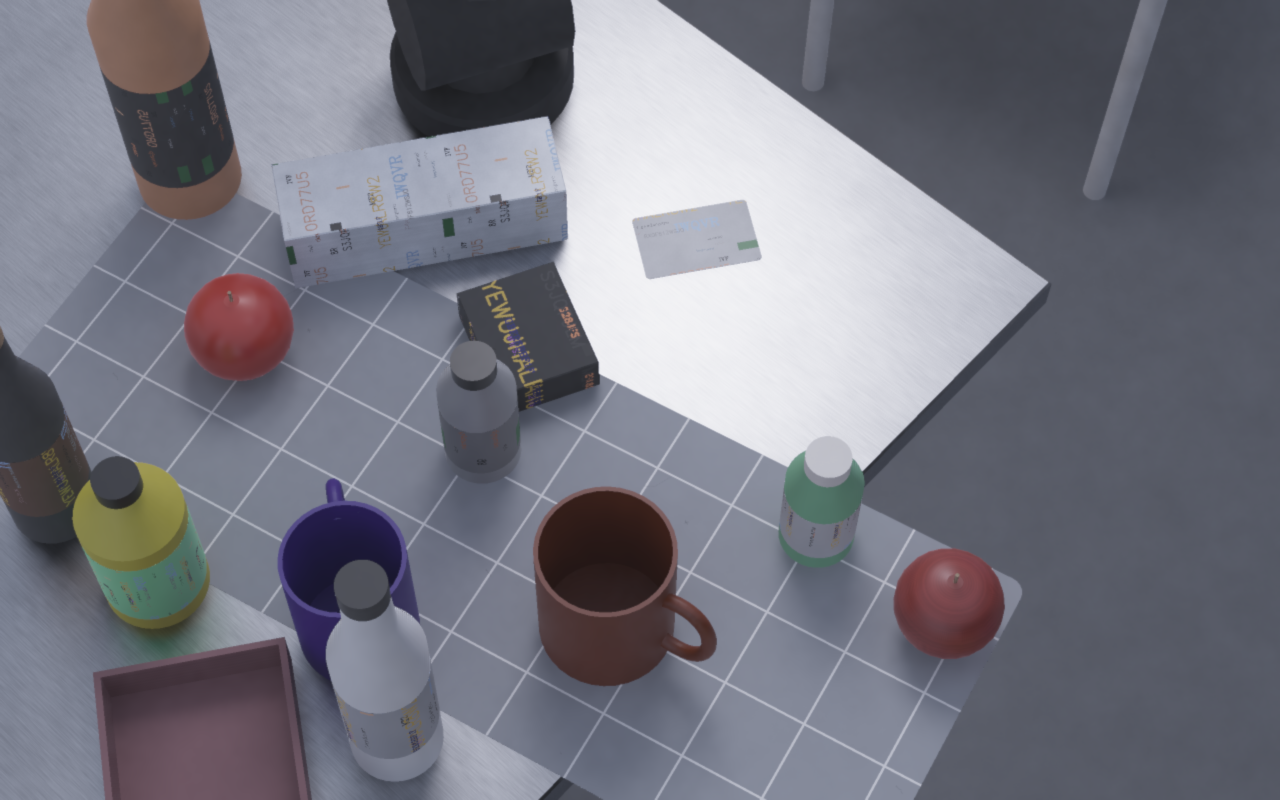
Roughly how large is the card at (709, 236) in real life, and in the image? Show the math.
Physical size ~ 8.5 cm
Edges: (639, 249), (754, 229)
Apparent size = sqrt((754 - 639)**2 + (249 - 229)**2) = 117 px
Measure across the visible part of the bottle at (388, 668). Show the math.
Physical size ~ 5.8 cm
Edges: (332, 682), (429, 658)
Apparent size = sqrt((429 - 332)**2 + (682 - 658)**2) = 100 px
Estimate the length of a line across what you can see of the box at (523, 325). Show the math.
Physical size ~ 9.4 cm
Edges: (503, 278), (554, 399)
Apparent size = sqrt((554 - 503)**2 + (399 - 278)**2) = 131 px
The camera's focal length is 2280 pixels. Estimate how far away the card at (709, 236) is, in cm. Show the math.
Distance from the camera = focal length * physical size / apparent size = 2280 * 8.5 / 117 = 165.6 cm
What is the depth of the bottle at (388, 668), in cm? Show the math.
Distance from the camera = focal length * physical size / apparent size = 2280 * 5.8 / 100 = 132.2 cm
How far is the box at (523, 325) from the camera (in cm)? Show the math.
Distance from the camera = focal length * physical size / apparent size = 2280 * 9.4 / 131 = 163.6 cm
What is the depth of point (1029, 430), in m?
2.649
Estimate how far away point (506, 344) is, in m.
1.573
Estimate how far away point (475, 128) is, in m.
1.665
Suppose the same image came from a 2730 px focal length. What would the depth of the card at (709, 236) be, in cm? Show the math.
Distance from the camera = focal length * physical size / apparent size = 2730 * 8.5 / 117 = 198.3 cm
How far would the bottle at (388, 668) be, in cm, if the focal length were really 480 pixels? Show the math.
Distance from the camera = focal length * physical size / apparent size = 480 * 5.8 / 100 = 27.8 cm
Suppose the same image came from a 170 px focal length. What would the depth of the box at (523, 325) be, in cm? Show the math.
Distance from the camera = focal length * physical size / apparent size = 170 * 9.4 / 131 = 12.2 cm
